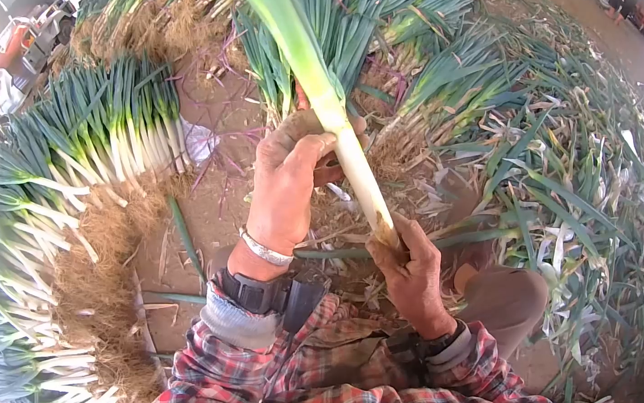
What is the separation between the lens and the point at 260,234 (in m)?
0.227

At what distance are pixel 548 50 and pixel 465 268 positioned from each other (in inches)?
60.25

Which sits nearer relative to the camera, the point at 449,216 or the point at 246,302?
the point at 246,302

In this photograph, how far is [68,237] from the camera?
647 mm

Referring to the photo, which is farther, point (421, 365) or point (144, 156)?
point (144, 156)

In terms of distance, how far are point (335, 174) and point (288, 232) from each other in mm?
87

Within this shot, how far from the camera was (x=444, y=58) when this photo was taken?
0.966 m

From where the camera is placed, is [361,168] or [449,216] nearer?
[361,168]

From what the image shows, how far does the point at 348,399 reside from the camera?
0.204 metres

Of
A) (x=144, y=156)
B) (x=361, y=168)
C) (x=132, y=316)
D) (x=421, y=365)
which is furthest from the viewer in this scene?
(x=144, y=156)

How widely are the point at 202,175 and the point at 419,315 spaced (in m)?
0.956

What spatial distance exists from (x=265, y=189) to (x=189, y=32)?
1402 millimetres

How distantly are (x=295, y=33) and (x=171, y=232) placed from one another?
96.8 cm

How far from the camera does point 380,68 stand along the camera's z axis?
1.053 m

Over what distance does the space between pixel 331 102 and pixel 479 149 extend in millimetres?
897

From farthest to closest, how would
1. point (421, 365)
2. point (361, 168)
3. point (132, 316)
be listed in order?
1. point (132, 316)
2. point (421, 365)
3. point (361, 168)

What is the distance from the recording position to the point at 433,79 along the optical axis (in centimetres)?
95.0

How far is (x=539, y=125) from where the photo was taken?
0.819 m

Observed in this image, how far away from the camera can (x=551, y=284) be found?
0.688 metres

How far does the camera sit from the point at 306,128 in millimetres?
247

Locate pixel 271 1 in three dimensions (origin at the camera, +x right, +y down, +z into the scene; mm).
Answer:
(-36, -148, 167)

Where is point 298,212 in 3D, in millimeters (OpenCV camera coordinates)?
(-19, 9, 230)

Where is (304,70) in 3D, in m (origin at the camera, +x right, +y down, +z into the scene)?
(-0.014, -0.104, 0.205)
